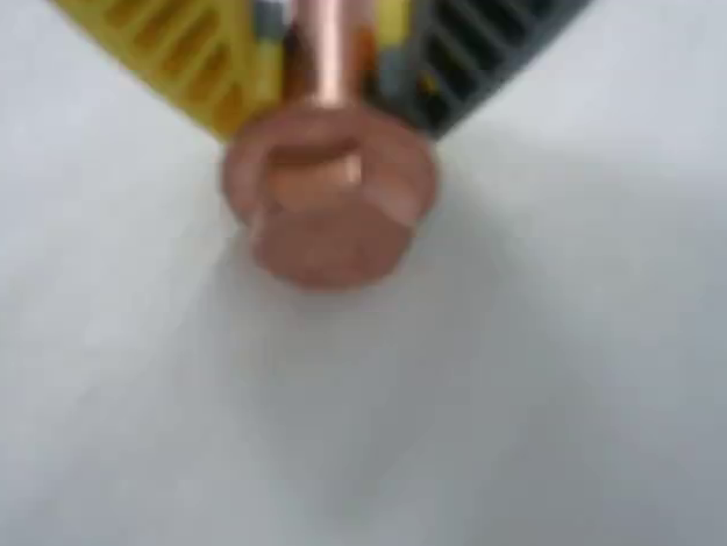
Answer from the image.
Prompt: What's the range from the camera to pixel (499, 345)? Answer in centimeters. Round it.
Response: about 14 cm

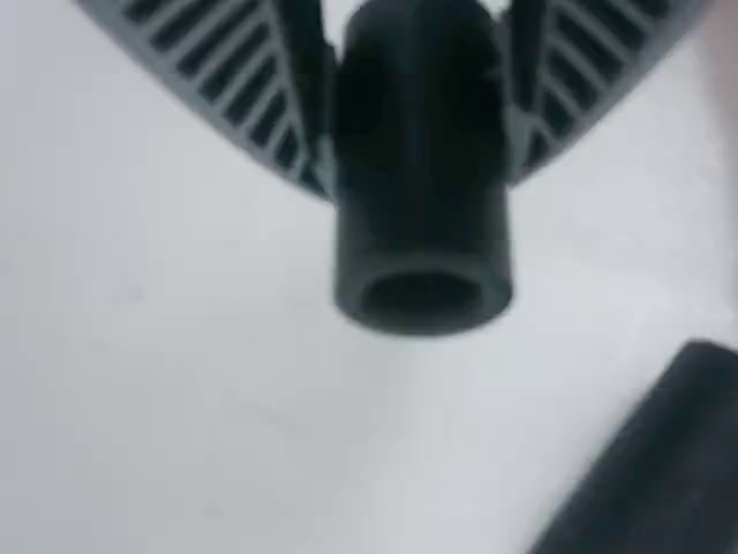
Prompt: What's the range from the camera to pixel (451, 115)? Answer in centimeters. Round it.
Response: about 8 cm

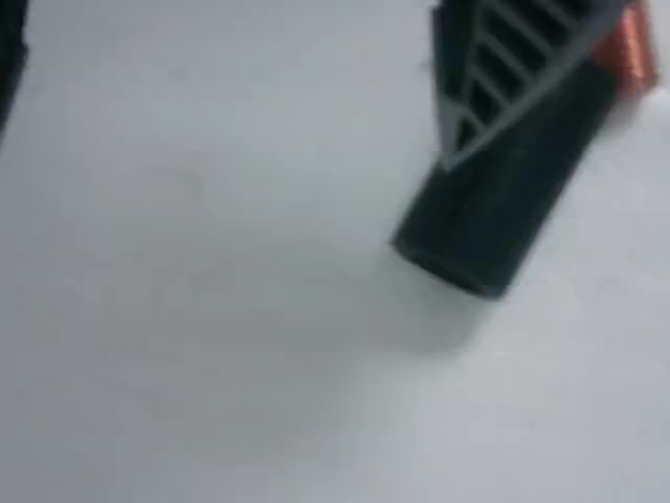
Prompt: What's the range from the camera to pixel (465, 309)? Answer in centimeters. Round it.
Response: about 15 cm

